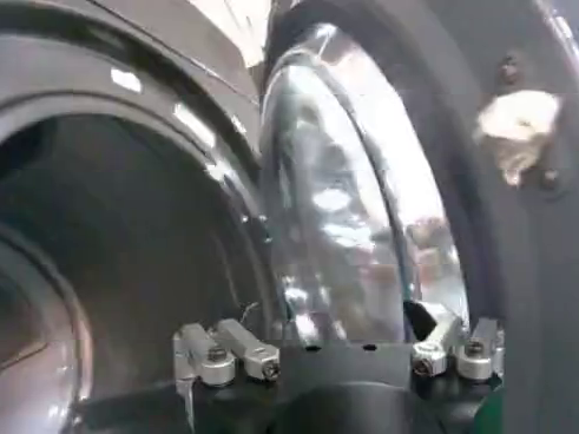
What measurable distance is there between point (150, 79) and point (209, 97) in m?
0.091

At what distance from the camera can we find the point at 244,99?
2.193ft

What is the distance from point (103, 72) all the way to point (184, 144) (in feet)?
0.426

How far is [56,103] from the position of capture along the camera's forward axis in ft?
1.259

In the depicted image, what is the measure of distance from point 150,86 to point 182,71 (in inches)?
2.09

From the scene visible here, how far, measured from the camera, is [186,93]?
54.5 cm

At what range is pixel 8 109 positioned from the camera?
0.344 meters

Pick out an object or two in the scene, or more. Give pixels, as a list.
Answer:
- dryer door (348,201)

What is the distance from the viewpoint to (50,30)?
1.276 feet

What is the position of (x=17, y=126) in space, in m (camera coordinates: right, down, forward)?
(-0.230, -0.077, 0.348)

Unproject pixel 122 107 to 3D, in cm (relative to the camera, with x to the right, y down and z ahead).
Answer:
(-18.7, -12.2, 45.3)

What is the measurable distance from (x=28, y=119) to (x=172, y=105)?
19.3 centimetres

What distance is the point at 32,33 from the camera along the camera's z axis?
37.7cm

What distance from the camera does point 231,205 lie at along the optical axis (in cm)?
62.6

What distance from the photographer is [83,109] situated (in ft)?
1.343
